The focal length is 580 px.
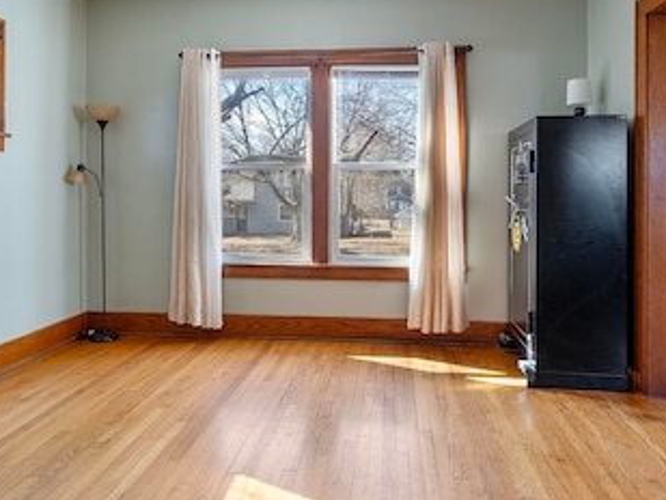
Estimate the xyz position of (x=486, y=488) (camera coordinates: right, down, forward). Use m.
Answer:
(0.59, 0.91, 2.33)

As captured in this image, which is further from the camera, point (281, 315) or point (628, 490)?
point (281, 315)

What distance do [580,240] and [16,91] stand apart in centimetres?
367

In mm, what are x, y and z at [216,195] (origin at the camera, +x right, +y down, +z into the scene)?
(-882, -431, 4376)

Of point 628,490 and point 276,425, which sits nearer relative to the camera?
point 628,490

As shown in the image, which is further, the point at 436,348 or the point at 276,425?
the point at 436,348

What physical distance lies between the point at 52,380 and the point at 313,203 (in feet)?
6.98

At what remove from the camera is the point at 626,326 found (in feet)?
11.3

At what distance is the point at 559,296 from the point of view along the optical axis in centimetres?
344

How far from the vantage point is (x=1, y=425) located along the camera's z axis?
2886 mm

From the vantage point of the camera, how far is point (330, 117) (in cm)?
443

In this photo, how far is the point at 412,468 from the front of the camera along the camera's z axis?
8.14 feet

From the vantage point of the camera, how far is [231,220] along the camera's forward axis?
4649mm

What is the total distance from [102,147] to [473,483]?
146 inches

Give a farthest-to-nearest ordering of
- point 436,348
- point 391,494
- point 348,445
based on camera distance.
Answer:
point 436,348, point 348,445, point 391,494

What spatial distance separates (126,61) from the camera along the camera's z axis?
14.7 feet

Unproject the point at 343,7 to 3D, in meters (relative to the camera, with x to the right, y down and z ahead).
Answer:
(0.08, -1.86, 4.29)

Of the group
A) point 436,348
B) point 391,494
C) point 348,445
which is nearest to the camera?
point 391,494

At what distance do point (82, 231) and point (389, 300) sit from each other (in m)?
2.45

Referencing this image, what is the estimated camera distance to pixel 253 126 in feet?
14.9

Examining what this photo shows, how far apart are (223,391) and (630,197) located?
2.62m

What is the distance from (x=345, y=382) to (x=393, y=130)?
197 centimetres

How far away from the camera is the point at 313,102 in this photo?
4.41 m
